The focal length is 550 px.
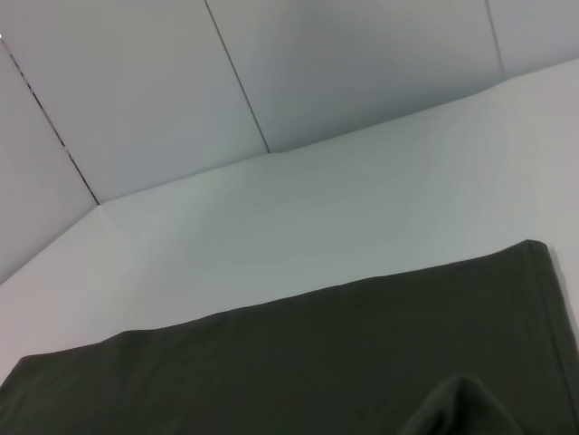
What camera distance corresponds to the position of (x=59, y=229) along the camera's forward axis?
3.465 ft

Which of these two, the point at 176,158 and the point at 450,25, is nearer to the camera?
the point at 450,25

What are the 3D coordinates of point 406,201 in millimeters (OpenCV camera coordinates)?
(121, -18, 592)

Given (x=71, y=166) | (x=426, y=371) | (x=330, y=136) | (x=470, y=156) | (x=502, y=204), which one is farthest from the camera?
(x=71, y=166)

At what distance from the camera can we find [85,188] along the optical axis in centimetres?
112.6

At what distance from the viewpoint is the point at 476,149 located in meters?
0.650

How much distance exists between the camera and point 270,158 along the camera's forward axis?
0.987 m

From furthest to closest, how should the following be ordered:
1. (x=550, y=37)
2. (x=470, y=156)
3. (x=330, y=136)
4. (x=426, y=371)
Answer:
(x=330, y=136) > (x=550, y=37) > (x=470, y=156) > (x=426, y=371)

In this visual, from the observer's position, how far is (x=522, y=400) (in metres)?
0.302

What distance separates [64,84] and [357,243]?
72.5cm

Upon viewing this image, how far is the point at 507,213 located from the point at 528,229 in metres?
0.038

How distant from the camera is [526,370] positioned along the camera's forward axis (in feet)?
1.049

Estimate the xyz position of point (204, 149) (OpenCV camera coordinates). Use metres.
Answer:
(-0.169, -0.128, 1.021)

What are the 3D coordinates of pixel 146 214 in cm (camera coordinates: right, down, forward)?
(-26.4, -0.8, 97.5)

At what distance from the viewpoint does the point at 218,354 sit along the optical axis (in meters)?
0.465

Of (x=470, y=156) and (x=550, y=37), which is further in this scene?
(x=550, y=37)

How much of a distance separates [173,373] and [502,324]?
26.8 centimetres

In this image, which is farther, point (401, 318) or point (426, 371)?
point (401, 318)

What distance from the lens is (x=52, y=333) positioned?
65.2 centimetres

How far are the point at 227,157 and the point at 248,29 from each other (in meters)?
0.240

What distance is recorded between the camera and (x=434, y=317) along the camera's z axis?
15.55 inches

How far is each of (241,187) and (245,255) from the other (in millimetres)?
279

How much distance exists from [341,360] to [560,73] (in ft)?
1.948
